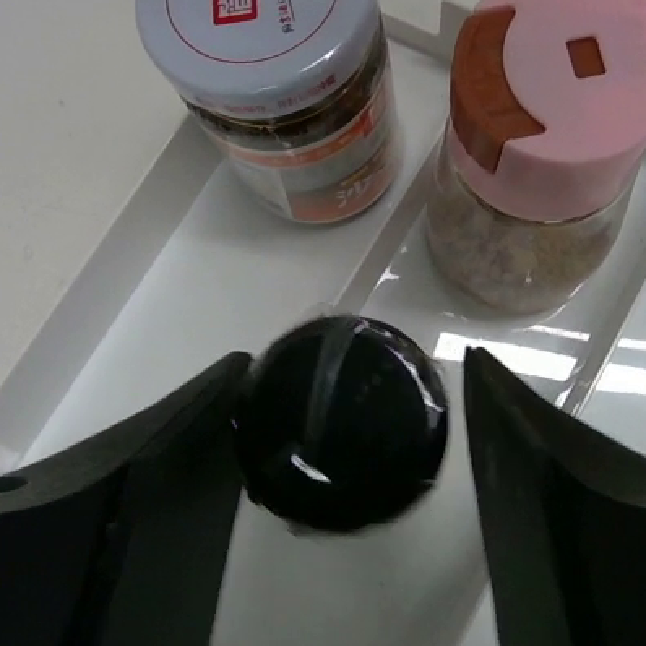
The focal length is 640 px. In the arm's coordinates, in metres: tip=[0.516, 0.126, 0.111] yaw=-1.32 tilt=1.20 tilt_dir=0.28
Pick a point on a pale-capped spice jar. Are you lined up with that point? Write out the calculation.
Pale-capped spice jar: at (567, 55)
Spot straight below the gripper: (358, 363)
Gap right in the image ≈ 0.046 m
Gap up in the image ≈ 0.052 m
Image right, in the arm's axes = (cos(yaw), sin(yaw)) = (cos(-1.32), sin(-1.32)) = (0.248, -0.969)
Image up, in the arm's axes = (-sin(yaw), cos(yaw)) = (0.969, 0.248)
Move = gap right × image right + gap up × image up = 0.046 × (0.248, -0.969) + 0.052 × (0.969, 0.248) = (0.062, -0.032) m
New position = tip + move = (0.516, 0.126) + (0.062, -0.032) = (0.578, 0.094) m
Length of the move = √(0.062² + (-0.032)²) = 0.070 m
Lined up (within 0.02 m)? 0.070 ≥ 0.02, so no
